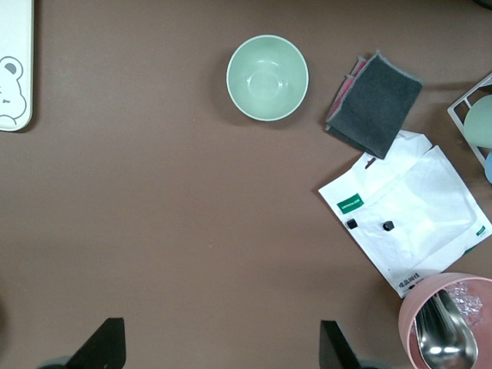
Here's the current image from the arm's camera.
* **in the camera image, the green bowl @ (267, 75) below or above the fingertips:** above
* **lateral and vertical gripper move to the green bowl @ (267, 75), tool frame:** right 4.6 centimetres, then up 22.5 centimetres
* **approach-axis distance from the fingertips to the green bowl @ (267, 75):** 38.6 centimetres
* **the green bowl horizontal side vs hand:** right
